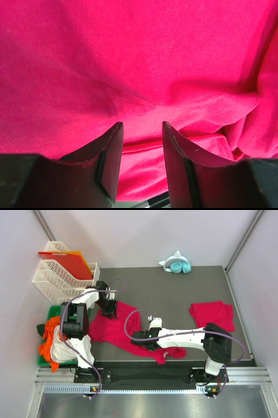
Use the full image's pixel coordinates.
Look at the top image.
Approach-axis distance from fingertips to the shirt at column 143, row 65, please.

2.0 cm

